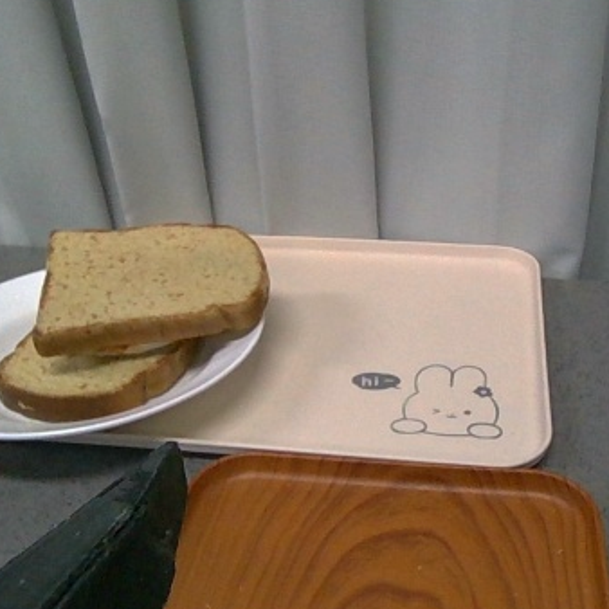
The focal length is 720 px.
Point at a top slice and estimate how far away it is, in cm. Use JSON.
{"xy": [161, 281], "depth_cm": 45.9}
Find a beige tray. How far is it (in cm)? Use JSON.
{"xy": [400, 348], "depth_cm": 52.6}
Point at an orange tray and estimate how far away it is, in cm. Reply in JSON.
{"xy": [345, 588], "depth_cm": 35.2}
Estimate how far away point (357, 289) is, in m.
0.596
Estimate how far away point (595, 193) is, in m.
0.598
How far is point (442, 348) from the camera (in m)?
0.525
